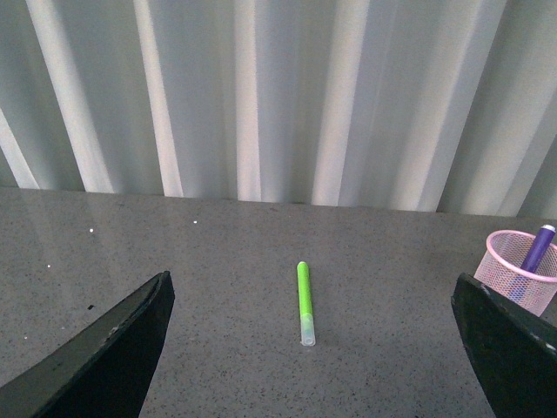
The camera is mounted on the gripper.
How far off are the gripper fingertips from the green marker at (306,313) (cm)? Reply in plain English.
From the fingertips, the distance to the green marker at (306,313) comes to 34.1 cm.
